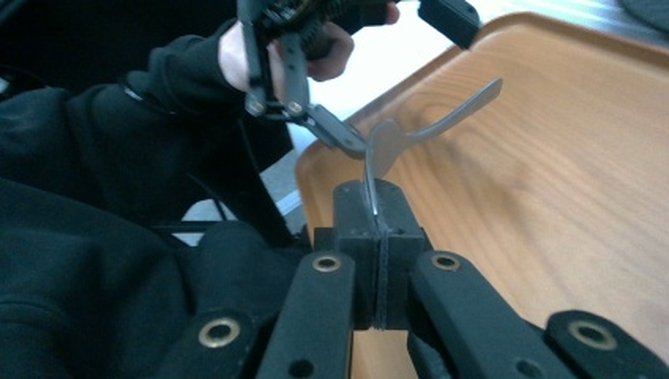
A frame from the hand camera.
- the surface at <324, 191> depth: 32.4 cm
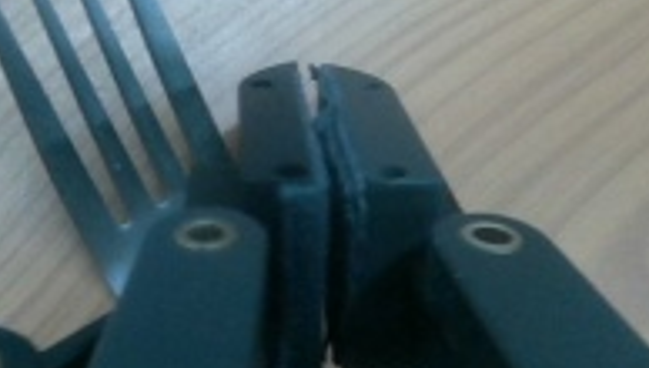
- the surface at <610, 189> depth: 12.6 cm
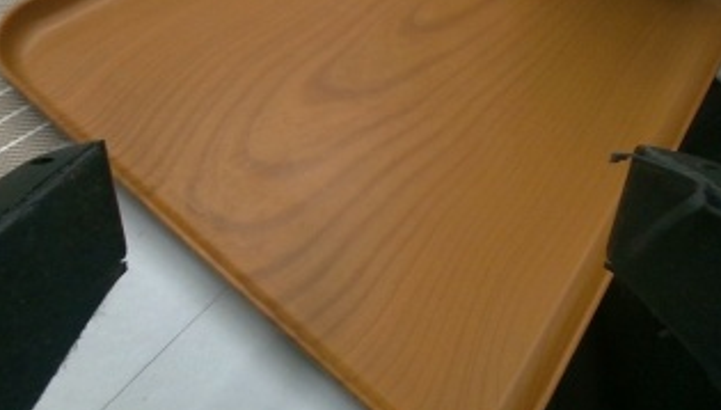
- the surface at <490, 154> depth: 23.6 cm
